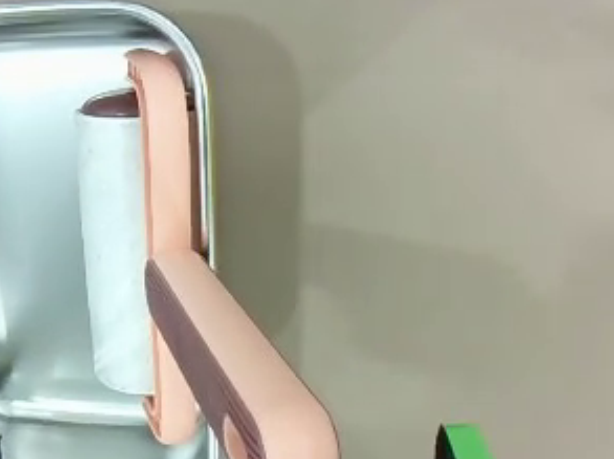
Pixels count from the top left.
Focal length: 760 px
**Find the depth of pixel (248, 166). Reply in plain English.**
It's about 0.285 m away.

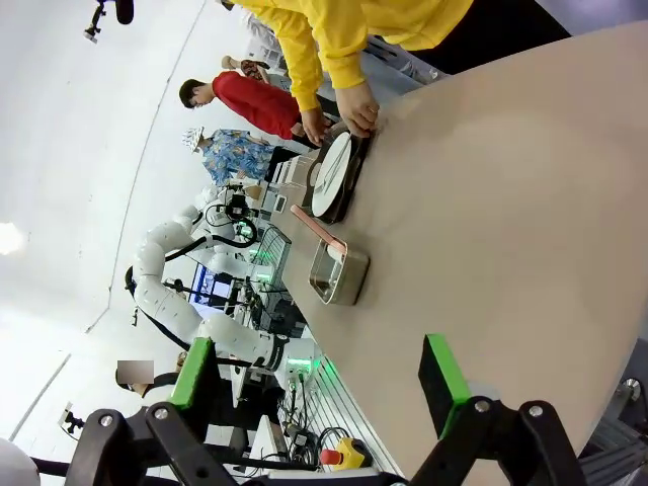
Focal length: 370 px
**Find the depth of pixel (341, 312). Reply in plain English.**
It's about 0.759 m away.

